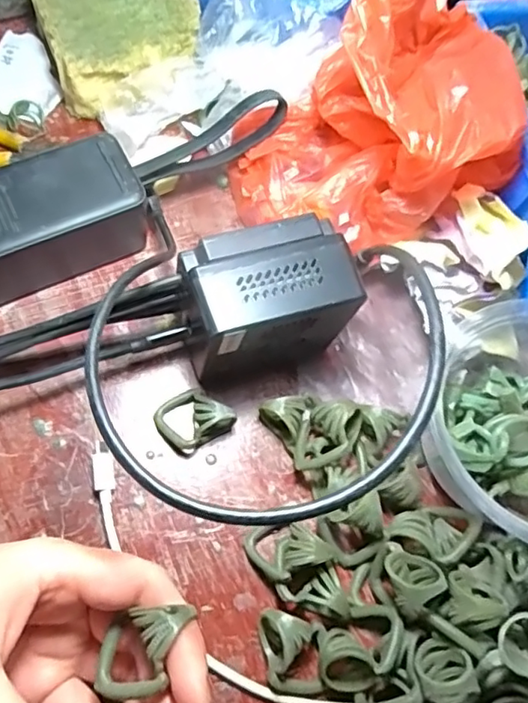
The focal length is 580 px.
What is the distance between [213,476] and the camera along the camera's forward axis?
11.94 inches

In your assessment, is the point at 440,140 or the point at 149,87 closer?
the point at 440,140

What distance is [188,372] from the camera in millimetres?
325

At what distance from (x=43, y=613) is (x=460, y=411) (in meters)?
0.215

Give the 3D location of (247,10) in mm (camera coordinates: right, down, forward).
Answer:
(-13, -205, 347)

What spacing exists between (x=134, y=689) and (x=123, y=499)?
102mm

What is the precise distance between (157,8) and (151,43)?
0.096ft

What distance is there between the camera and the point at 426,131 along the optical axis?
10.84 inches

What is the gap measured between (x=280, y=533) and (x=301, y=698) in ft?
0.231

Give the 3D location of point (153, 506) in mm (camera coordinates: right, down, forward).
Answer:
(-58, 79, 294)

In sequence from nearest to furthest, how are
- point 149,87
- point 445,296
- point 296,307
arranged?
point 296,307 < point 445,296 < point 149,87

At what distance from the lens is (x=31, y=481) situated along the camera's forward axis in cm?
28.4

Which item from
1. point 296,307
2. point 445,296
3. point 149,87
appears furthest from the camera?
point 149,87

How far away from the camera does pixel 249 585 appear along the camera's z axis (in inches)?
11.24

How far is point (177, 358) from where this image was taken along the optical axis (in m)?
0.324

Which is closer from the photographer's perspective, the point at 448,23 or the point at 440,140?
the point at 440,140

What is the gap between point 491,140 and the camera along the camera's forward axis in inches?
10.87

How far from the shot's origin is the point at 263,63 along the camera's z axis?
353 mm

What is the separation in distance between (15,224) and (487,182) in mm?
248

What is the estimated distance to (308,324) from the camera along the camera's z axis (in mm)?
281

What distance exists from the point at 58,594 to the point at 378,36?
278mm

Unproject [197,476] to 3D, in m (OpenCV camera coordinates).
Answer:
(-0.037, 0.065, 0.302)

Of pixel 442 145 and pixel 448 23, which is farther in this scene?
pixel 448 23
